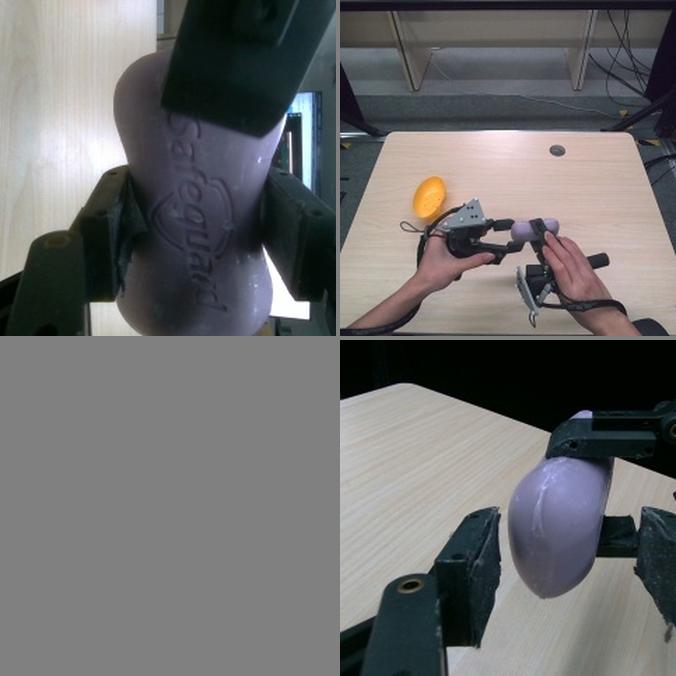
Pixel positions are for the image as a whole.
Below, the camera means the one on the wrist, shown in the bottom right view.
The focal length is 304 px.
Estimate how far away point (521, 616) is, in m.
0.248
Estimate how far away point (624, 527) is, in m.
0.146
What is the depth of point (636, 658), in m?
0.237
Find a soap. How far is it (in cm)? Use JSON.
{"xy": [557, 523], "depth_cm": 10.7}
